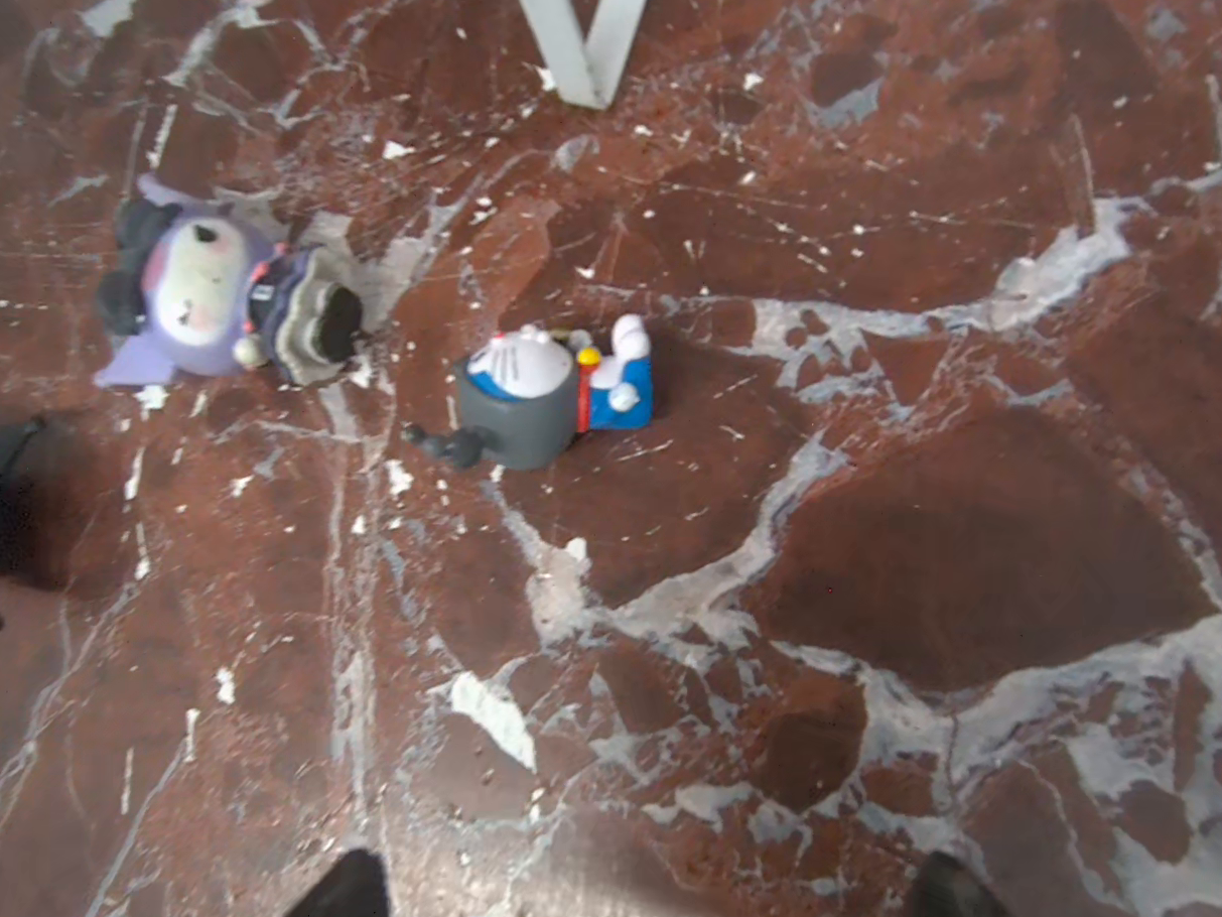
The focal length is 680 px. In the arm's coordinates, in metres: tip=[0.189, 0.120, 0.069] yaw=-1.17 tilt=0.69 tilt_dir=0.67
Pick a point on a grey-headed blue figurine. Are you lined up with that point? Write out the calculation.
Grey-headed blue figurine: pixel (543, 396)
Where the gripper would land if lowered straight down: (688, 788)
Gap right in the image ≈ -0.026 m
Gap up in the image ≈ 0.078 m
Image right, in the arm's axes = (cos(yaw), sin(yaw)) = (cos(-1.17), sin(-1.17)) = (0.390, -0.921)
Image up, in the arm's axes = (-sin(yaw), cos(yaw)) = (0.921, 0.390)
Move = gap right × image right + gap up × image up = -0.026 × (0.390, -0.921) + 0.078 × (0.921, 0.390) = (0.062, 0.054) m
Target = tip + move = (0.189, 0.120) + (0.062, 0.054) = (0.251, 0.174) m
Length of the move = √(0.062² + 0.054²) = 0.082 m
Lined up (within 0.02 m)? 0.082 ≥ 0.02, so no
